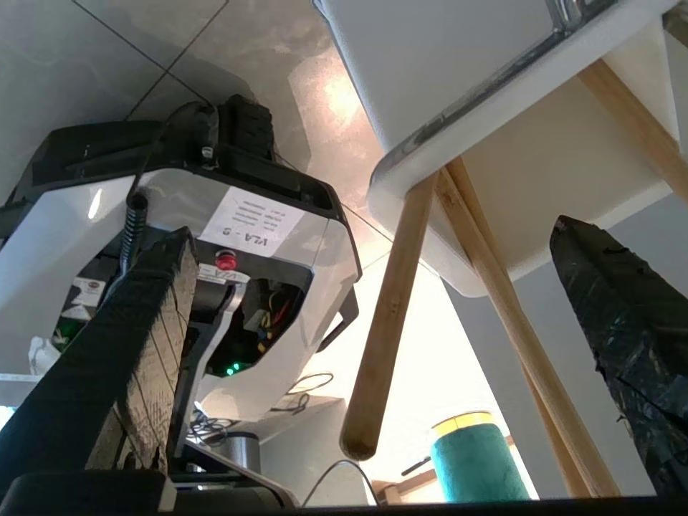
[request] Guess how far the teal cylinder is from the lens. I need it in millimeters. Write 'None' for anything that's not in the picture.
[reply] 2001 millimeters.
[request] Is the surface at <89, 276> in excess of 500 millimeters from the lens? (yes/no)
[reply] Yes.
